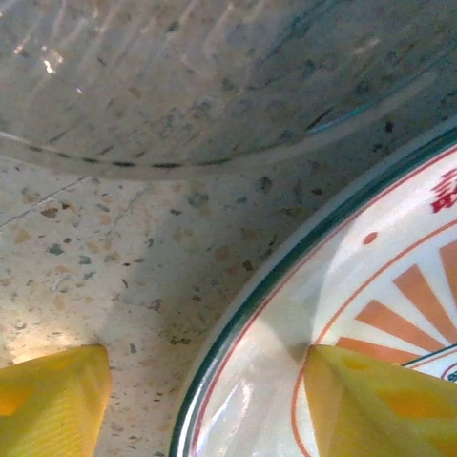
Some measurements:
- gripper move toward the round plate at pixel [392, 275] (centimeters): right by 4; up by 2; forward by 0
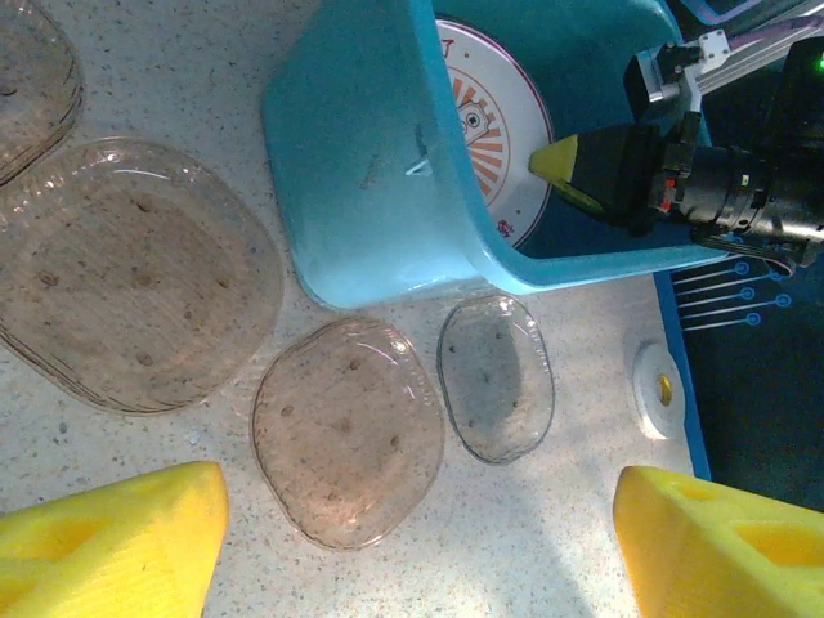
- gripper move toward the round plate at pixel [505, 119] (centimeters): right by 6; up by 3; forward by 33
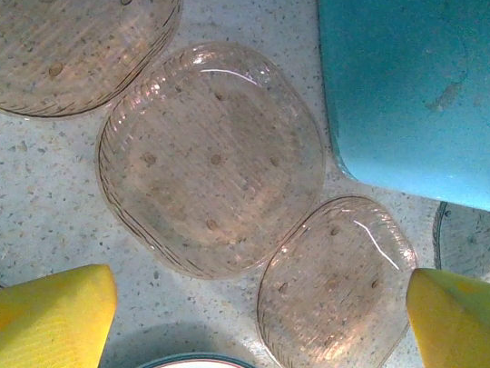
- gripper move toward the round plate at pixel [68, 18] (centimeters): left by 12; up by 5; forward by 16
